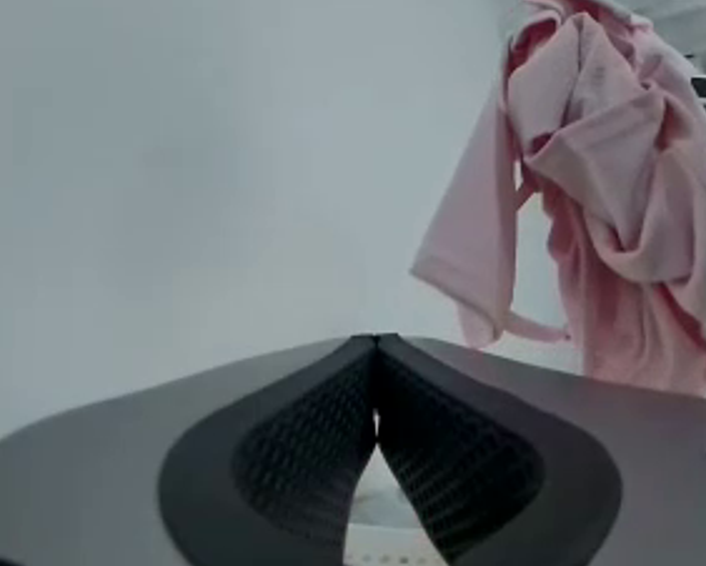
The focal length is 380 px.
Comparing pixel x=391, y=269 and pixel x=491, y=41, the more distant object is pixel x=491, y=41.
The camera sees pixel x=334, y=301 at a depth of 66.9 centimeters.
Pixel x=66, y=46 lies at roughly 34.8 centimeters from the camera.
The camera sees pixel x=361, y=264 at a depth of 69.5 centimeters.
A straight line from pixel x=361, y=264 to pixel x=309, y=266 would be 11.0 centimeters long.
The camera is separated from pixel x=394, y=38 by 67.5 centimeters.
